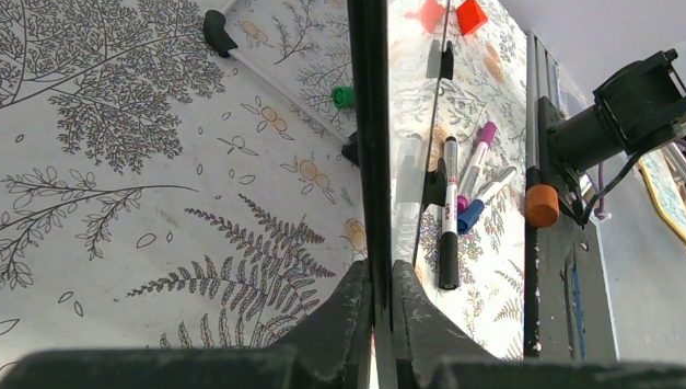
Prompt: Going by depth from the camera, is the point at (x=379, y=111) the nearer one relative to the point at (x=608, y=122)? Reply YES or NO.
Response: YES

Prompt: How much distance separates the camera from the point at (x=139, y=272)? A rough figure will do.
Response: 177 mm

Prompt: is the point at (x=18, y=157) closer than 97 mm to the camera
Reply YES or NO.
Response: NO

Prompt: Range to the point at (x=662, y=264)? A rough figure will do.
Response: 653 mm

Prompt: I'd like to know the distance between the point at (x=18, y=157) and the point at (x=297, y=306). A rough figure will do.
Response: 118 mm

